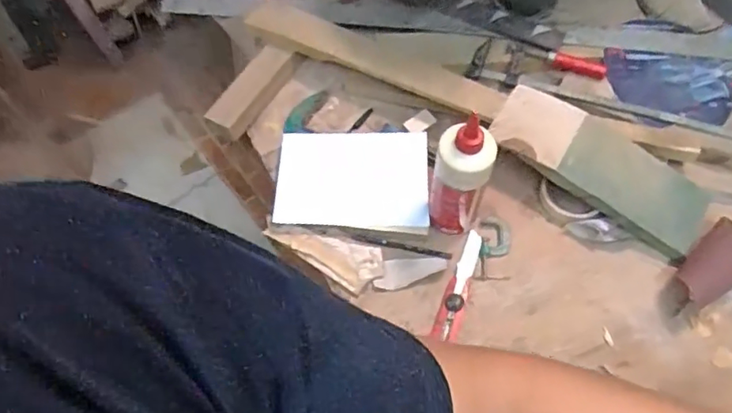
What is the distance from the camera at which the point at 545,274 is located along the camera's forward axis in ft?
2.477

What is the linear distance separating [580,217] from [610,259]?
0.221 ft

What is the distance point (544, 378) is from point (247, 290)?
0.568 ft

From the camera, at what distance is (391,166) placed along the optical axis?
0.880 metres

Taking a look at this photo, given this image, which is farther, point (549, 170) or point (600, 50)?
point (600, 50)

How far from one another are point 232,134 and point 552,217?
1.561ft

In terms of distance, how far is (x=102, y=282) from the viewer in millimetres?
185

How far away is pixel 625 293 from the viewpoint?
2.420 feet

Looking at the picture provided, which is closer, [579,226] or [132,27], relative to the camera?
[579,226]

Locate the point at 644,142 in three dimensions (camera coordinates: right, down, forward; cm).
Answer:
(39.1, -9.0, 79.0)

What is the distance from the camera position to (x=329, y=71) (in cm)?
87.9

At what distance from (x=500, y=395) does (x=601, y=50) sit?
0.714 meters

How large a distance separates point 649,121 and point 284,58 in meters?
0.547

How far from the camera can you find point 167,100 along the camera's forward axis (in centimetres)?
165.2

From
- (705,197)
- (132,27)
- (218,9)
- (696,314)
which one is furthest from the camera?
(132,27)

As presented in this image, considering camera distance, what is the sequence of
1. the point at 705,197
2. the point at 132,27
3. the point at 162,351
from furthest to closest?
the point at 132,27 → the point at 705,197 → the point at 162,351

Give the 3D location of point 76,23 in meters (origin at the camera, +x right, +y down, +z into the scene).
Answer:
(-0.805, -0.509, 1.577)

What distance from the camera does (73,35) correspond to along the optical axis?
157.9 cm

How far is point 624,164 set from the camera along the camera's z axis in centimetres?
77.3

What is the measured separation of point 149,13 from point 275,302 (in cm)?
147.1

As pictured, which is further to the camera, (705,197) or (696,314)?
(705,197)

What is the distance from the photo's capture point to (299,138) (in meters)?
0.837

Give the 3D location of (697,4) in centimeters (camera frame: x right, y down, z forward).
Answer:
(54.3, -33.0, 92.0)
